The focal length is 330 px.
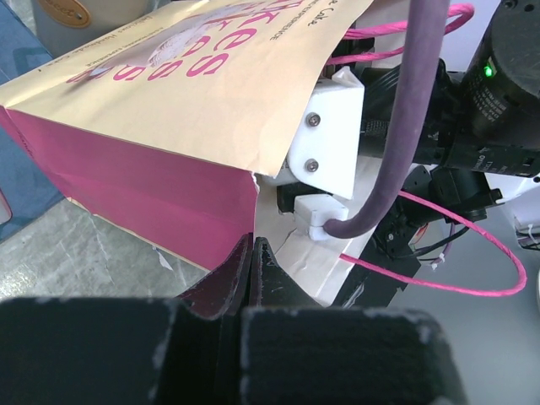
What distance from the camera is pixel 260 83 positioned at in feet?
0.417

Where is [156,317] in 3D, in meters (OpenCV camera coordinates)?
(-0.011, 0.011, 0.033)

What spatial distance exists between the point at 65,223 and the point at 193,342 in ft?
1.074

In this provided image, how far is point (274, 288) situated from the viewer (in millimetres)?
87

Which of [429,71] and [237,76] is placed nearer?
[429,71]

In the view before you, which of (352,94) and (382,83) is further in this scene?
(382,83)

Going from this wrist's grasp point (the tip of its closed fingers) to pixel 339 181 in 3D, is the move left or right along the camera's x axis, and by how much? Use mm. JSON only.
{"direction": "right", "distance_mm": 38}

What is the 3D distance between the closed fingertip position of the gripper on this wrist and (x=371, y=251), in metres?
0.375

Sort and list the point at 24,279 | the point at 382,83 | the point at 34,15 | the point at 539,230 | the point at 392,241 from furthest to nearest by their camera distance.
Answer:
the point at 539,230
the point at 392,241
the point at 34,15
the point at 24,279
the point at 382,83

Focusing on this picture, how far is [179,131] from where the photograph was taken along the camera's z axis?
130 millimetres

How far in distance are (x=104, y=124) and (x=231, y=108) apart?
71 millimetres

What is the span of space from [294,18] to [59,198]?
0.282 metres

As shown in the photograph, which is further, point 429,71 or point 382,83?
point 382,83

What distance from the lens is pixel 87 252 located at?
0.316 m

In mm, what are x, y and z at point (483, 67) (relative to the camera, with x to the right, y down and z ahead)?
(82, -52, 124)

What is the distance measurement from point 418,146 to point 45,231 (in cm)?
32.1

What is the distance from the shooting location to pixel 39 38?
34.1 cm

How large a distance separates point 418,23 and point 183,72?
11.2 centimetres

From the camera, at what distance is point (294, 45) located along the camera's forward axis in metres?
0.136

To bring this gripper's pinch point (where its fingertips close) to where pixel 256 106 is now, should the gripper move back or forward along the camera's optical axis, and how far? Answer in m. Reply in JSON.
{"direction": "back", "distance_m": 0.027}

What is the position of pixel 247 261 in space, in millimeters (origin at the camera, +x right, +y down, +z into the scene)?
(-7, 19, 110)

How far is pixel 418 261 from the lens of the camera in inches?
20.73

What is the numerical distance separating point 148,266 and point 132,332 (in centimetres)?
33.0

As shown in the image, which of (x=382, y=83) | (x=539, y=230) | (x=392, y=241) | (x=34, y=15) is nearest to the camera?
(x=382, y=83)

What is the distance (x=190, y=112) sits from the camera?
0.439 feet

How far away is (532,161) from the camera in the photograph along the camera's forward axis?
0.580ft

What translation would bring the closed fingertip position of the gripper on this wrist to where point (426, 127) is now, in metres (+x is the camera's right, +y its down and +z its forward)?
(0.095, -0.061, 0.036)
